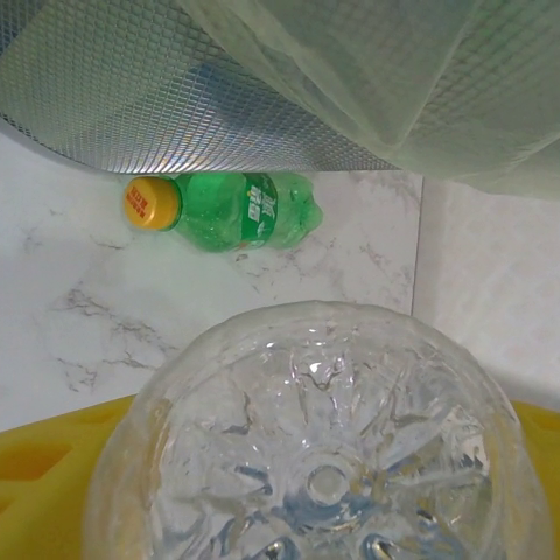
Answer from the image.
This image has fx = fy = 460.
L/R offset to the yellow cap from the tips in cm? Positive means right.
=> -9.8
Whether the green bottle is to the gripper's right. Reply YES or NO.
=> NO.
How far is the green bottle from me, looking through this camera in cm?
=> 28.8
